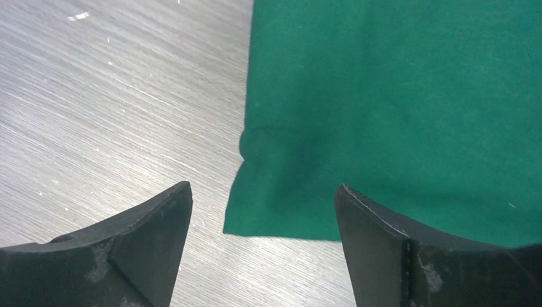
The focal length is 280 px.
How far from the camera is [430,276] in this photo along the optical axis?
0.062 meters

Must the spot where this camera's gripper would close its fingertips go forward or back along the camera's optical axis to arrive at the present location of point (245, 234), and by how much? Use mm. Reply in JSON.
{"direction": "forward", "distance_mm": 87}

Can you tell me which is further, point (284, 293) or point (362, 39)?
point (284, 293)

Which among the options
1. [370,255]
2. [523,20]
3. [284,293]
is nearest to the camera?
[370,255]

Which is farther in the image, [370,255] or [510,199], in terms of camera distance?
[510,199]

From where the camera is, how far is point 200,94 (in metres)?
0.297

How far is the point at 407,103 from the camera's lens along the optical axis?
0.732 feet

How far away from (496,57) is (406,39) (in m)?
0.072

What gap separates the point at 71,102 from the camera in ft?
1.003

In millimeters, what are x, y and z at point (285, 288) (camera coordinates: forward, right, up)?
(303, 19, -145)

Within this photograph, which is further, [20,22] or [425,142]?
[20,22]

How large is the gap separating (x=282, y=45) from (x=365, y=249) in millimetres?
174

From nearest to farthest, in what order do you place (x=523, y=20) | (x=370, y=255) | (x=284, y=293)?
(x=370, y=255)
(x=523, y=20)
(x=284, y=293)

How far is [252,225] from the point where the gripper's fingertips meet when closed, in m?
0.093

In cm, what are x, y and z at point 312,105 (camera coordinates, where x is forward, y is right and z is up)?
(22.2, 3.6, 4.2)

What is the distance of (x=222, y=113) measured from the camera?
296 millimetres

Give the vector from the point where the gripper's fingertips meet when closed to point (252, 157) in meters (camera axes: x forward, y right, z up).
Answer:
(0.075, -0.009, 0.018)

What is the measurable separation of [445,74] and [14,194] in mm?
459

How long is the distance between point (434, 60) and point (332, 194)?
135 millimetres

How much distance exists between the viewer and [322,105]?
223mm

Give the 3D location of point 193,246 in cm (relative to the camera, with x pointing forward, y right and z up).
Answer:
(30.6, -8.2, -9.9)

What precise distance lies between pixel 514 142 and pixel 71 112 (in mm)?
428

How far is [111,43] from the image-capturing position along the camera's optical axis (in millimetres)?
299

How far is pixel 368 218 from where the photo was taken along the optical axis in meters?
0.098

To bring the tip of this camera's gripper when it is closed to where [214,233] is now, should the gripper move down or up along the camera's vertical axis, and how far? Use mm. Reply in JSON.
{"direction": "down", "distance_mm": 66}

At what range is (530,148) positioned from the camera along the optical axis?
0.717 ft

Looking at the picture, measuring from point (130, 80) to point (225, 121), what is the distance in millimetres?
115
